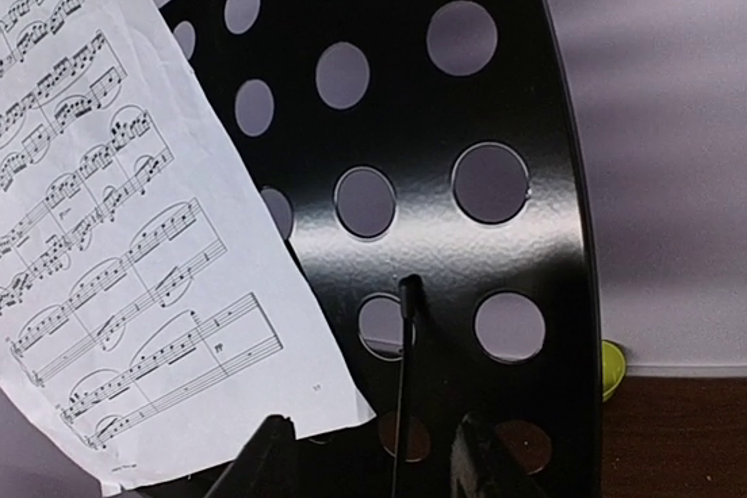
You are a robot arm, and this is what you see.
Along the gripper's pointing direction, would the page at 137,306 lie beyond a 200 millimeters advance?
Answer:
No
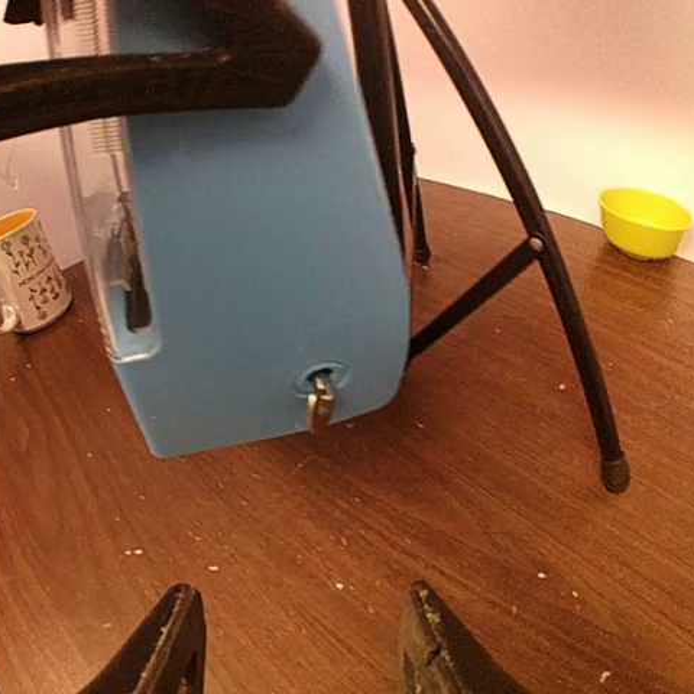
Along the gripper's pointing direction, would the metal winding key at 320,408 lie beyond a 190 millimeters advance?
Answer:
No
